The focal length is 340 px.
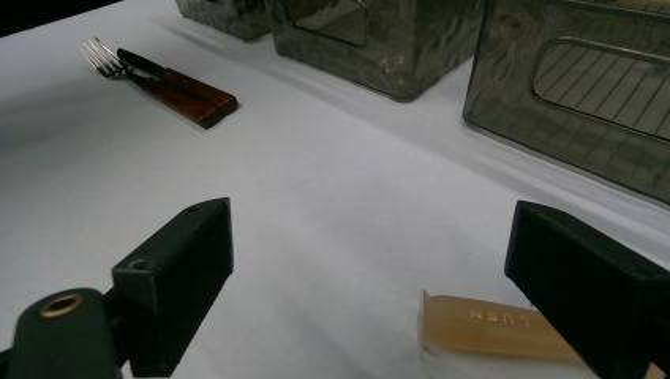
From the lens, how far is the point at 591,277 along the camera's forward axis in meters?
0.07

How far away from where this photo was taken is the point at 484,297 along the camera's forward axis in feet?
0.45

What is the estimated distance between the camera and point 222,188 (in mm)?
198

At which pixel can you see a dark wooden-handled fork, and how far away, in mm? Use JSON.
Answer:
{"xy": [177, 97], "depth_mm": 258}

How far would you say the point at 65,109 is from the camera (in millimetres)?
284

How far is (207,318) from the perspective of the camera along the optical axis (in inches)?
5.73

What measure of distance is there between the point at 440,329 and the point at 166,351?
91 millimetres

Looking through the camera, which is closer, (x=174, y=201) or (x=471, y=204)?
(x=471, y=204)

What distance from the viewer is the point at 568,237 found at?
0.246 feet

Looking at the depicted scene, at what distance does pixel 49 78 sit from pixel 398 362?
40.1 cm

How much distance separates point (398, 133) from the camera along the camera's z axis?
8.45 inches

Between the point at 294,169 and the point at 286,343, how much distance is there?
100 millimetres

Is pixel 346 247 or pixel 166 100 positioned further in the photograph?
pixel 166 100

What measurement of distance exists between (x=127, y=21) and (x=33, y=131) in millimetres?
226

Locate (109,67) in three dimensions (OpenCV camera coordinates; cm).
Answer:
(-21.3, -11.8, 32.4)

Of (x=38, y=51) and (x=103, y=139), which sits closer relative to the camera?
(x=103, y=139)

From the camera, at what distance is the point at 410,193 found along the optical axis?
180 mm

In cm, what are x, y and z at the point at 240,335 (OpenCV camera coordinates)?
(-3.8, 5.9, 13.9)
